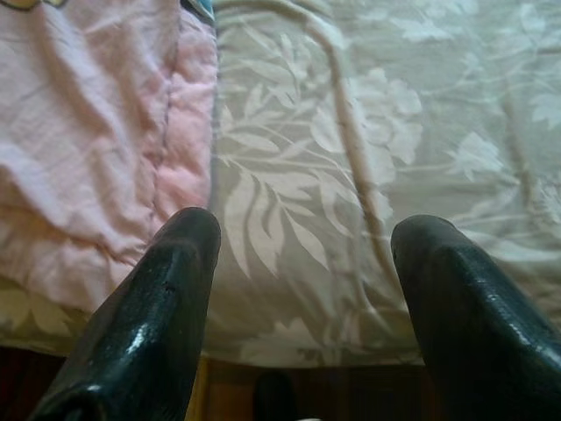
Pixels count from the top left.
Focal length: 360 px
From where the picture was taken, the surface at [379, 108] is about 0.332 m away.
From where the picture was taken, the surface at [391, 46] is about 0.361 m away.
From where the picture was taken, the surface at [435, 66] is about 0.352 m away.
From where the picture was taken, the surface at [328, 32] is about 0.367 m away.
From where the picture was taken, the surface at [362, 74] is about 0.347 m away.
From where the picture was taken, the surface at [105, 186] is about 0.281 m away.
